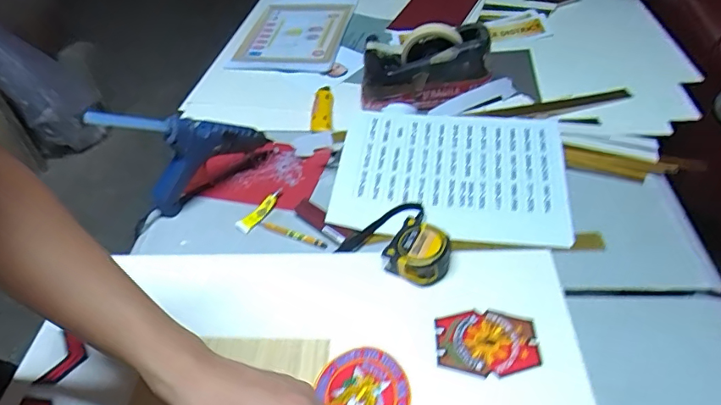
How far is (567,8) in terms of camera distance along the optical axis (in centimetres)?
95.9

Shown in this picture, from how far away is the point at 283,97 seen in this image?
2.797ft

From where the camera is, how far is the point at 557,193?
0.62 m

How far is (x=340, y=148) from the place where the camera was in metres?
0.70

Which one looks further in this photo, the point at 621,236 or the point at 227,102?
the point at 227,102

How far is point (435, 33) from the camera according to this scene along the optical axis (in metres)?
0.71

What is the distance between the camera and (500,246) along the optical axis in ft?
1.90

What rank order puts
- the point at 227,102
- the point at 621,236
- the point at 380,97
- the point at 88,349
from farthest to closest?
1. the point at 227,102
2. the point at 380,97
3. the point at 621,236
4. the point at 88,349

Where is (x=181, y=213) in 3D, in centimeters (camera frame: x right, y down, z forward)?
(-24.8, 1.6, 66.3)

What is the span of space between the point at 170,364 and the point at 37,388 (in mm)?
264

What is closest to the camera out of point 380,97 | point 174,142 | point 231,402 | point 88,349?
point 231,402

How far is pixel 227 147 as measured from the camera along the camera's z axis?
2.189ft

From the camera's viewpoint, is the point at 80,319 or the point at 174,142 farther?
the point at 174,142

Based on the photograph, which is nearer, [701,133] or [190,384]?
[190,384]

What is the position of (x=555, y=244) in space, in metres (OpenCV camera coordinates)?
(0.228, 0.049, 0.567)

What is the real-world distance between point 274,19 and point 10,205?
81.8 cm

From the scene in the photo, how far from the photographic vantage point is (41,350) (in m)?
0.58

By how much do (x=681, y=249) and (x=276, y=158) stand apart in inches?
22.74

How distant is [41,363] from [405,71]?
2.062 feet

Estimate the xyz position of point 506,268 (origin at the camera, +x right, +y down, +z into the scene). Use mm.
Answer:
(172, 77, 570)

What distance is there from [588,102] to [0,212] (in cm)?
75.2

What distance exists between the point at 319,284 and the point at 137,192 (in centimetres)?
172.1

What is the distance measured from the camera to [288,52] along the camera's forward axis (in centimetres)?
95.1
